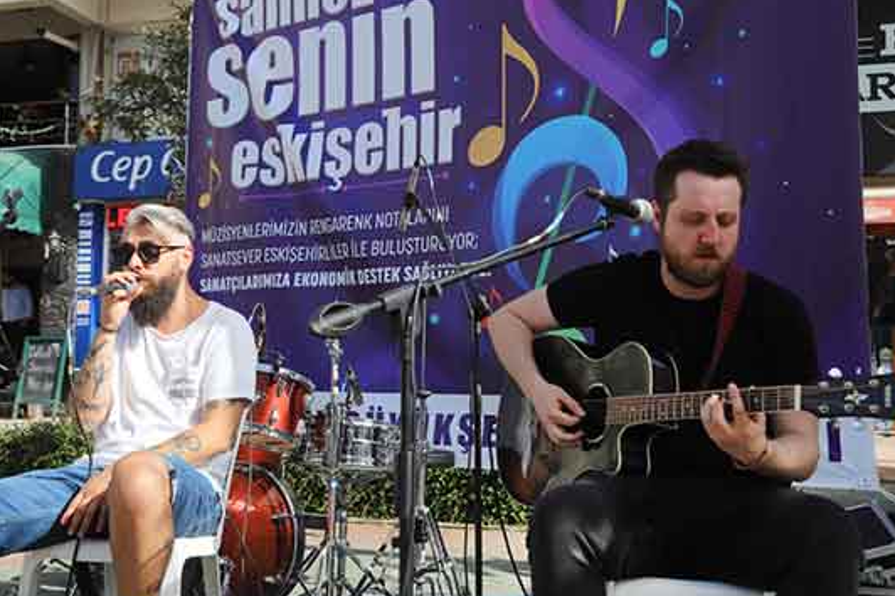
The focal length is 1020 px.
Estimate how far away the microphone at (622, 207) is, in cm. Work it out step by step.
Edge pixels: (582, 192), (653, 209)
True size parallel to the image plane ≈ 19.7 cm
Size in the image = √((653 − 582)² + (209 − 192)²) = 73 px
Depth = focal length × true size / size in the image = 1020 × 19.7 / 73 = 275.3 cm
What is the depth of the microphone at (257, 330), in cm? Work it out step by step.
Edge pixels: (261, 302), (261, 357)
True size parallel to the image plane ≈ 28.1 cm
Size in the image = 357 − 302 = 55 px
Depth = focal length × true size / size in the image = 1020 × 28.1 / 55 = 521.1 cm
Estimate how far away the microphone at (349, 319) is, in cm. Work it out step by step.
Edge pixels: (319, 336), (377, 300)
True size parallel to the image plane ≈ 16.2 cm
Size in the image = √((377 − 319)² + (336 − 300)²) = 68 px
Depth = focal length × true size / size in the image = 1020 × 16.2 / 68 = 243.0 cm
